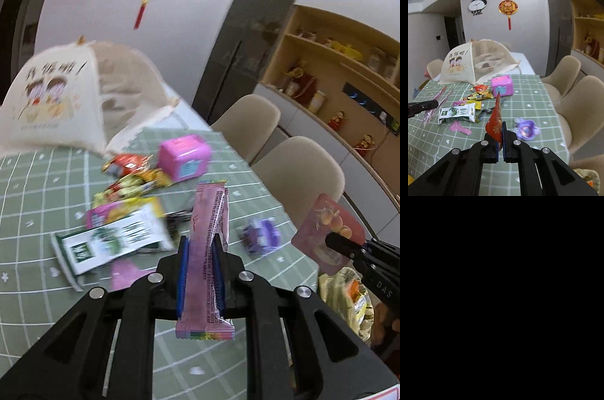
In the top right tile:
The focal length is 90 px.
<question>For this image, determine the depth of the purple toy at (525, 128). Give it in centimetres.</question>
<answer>27.3 centimetres</answer>
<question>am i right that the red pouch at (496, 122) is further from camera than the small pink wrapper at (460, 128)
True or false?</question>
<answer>false</answer>
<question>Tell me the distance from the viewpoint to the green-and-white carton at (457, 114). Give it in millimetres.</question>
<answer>319 millimetres</answer>
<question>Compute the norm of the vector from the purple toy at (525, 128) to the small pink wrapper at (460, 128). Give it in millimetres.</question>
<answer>231 millimetres</answer>
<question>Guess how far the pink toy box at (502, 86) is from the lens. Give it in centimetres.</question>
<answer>39.4 centimetres</answer>
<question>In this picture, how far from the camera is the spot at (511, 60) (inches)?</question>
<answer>27.5 inches</answer>
